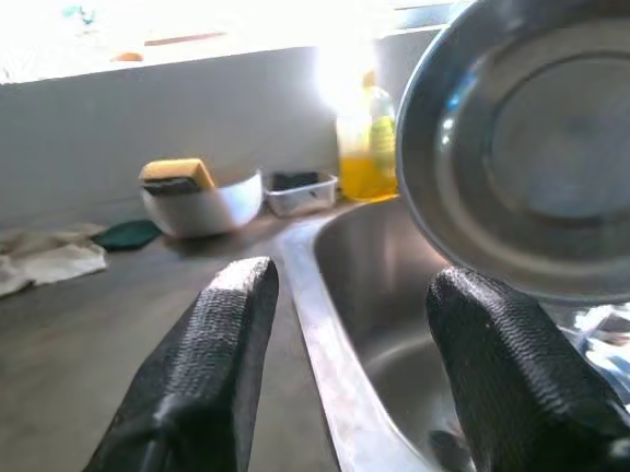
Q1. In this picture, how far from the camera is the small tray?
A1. Approx. 533 millimetres

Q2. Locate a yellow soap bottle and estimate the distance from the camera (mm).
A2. x=369, y=144, 548 millimetres

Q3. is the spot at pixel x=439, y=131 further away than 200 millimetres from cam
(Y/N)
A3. Y

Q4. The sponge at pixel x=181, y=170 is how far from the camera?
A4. Approx. 467 millimetres

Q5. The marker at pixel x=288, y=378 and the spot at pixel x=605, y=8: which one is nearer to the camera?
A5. I can't answer that: there isn't a marker in the photo.

